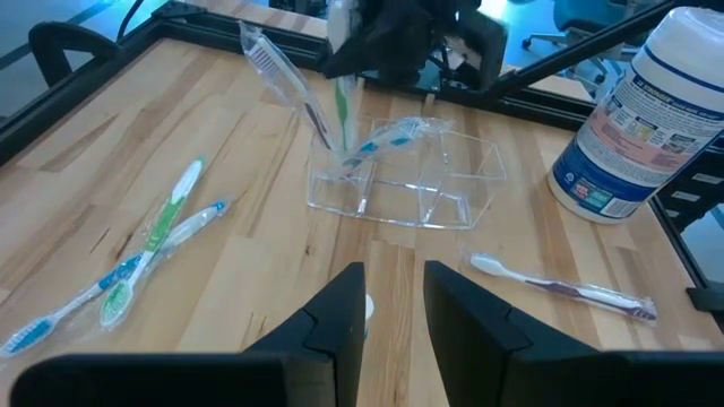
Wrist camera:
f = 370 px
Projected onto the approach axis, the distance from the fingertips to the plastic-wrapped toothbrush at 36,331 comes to 10.4 cm.
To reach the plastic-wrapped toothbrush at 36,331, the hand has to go left.
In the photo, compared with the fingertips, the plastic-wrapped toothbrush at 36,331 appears lower.
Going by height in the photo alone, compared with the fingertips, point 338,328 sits lower.
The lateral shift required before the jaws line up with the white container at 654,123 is 26.3 cm right.
